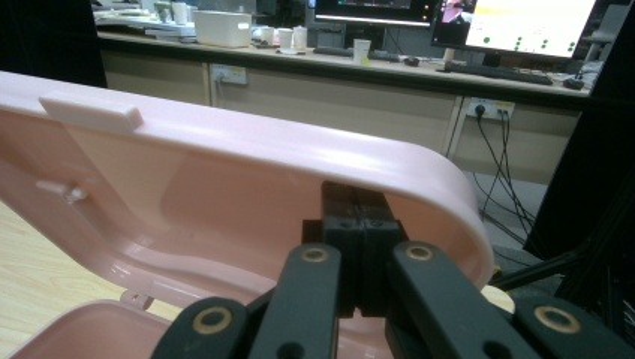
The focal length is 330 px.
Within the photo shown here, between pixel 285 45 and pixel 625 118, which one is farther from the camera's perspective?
pixel 285 45

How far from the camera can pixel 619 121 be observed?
930 millimetres

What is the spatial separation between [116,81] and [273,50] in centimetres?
87.9

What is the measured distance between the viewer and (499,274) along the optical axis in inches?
51.72

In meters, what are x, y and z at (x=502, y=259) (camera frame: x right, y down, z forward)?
(0.805, 0.349, 1.405)

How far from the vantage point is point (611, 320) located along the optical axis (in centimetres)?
96.2

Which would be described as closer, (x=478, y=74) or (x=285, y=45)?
(x=478, y=74)

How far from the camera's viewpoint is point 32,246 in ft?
1.45

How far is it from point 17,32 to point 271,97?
91.9 centimetres

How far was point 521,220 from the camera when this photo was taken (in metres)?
1.66

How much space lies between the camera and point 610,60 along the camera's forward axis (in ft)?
2.95

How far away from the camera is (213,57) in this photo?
141.3cm

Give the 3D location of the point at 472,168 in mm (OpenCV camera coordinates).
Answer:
(700, -51, 1461)

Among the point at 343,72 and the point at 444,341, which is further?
the point at 343,72

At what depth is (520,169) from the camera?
1.38 metres

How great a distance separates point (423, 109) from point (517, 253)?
770 millimetres

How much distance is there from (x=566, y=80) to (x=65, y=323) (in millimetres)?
1763
